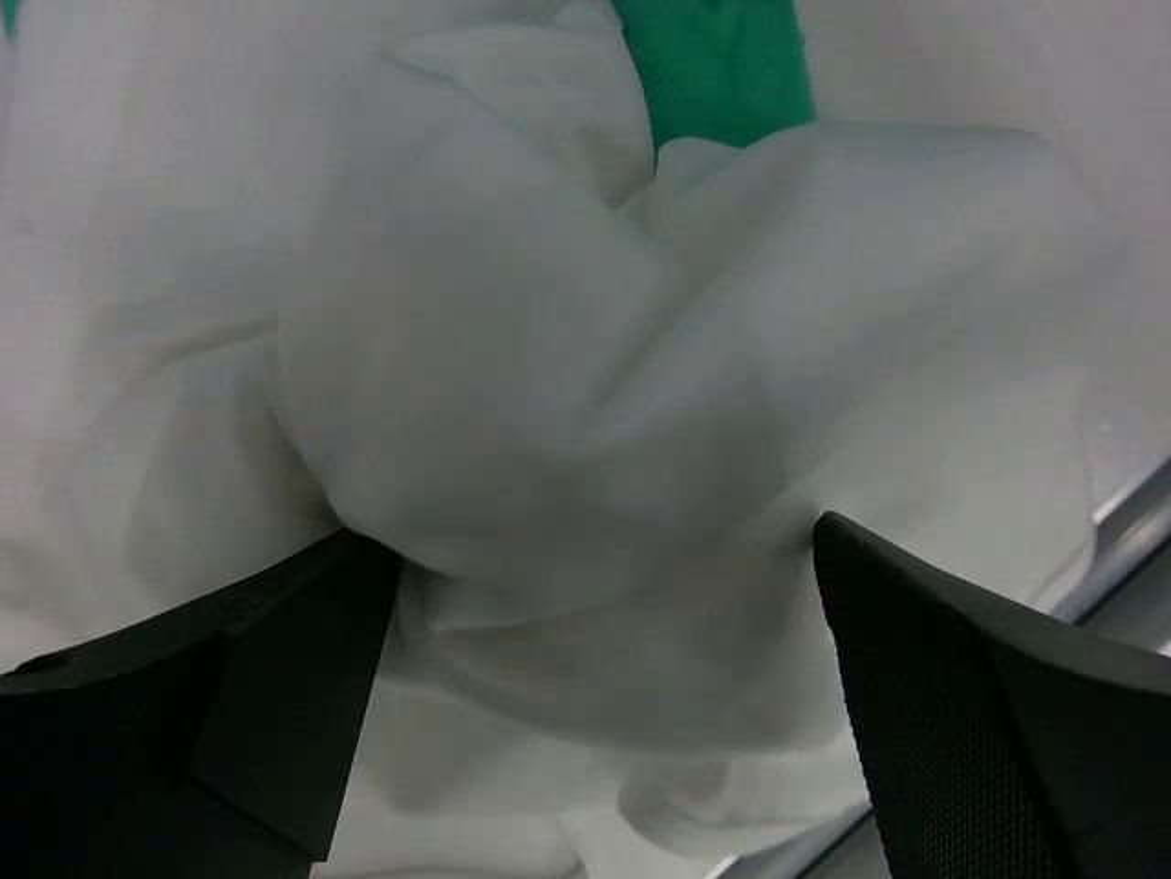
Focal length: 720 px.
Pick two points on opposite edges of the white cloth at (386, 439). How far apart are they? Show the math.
Real size ≈ 23.7 cm
Opposite edges: (13, 439), (1078, 439)
Apparent size = 1078 − 13 = 1065 px
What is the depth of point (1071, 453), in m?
0.162
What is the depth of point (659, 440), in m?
0.120
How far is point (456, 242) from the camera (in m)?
0.115
